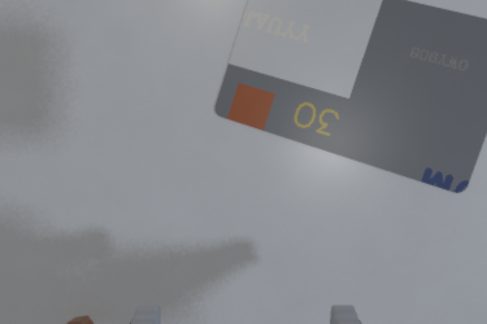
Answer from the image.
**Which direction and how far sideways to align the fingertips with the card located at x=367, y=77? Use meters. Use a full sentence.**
In the left-right direction, the card located at x=367, y=77 is displaced from the claw by 0.040 meters right.

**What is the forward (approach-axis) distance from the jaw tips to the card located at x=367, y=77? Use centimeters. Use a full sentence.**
Along where the gripper points, the separation between its tips and the card located at x=367, y=77 is 5.1 centimeters.

